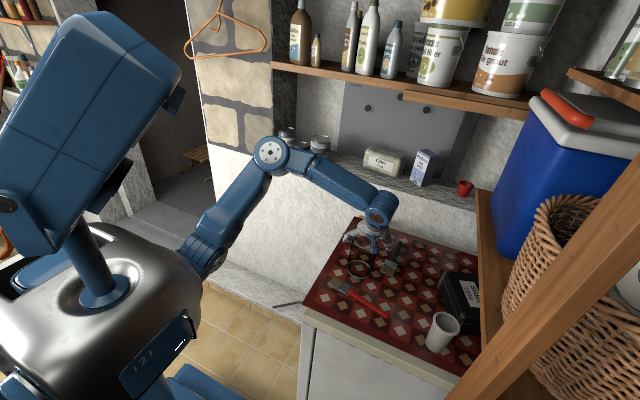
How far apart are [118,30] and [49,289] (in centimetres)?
48.8

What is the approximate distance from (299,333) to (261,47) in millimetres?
1682

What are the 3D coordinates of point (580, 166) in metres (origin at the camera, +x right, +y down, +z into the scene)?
(0.566, -0.073, 0.600)

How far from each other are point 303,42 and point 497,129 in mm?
909

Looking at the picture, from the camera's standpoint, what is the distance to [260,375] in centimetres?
161.6

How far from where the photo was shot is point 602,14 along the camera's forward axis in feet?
3.020

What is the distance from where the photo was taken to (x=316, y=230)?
5.330 feet

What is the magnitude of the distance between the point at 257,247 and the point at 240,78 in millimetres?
1111

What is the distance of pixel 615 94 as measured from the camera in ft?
1.853

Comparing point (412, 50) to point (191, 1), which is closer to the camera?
point (412, 50)

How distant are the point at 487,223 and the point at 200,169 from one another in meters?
3.078

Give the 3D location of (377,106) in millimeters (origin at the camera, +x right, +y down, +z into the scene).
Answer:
(283, -460, 1360)

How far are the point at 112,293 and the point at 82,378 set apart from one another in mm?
137

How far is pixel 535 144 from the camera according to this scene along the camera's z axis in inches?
29.09

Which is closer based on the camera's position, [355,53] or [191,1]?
[355,53]

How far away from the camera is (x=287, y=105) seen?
1462 millimetres

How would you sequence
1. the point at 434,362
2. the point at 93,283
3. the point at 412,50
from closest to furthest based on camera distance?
1. the point at 93,283
2. the point at 434,362
3. the point at 412,50

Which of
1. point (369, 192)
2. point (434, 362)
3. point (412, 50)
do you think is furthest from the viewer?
point (412, 50)

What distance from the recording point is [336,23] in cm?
126.8

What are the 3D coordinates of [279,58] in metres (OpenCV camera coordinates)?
(-0.187, -0.652, 1.273)

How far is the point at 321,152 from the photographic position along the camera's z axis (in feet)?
4.496

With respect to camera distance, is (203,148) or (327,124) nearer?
(327,124)

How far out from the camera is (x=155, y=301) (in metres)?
0.545
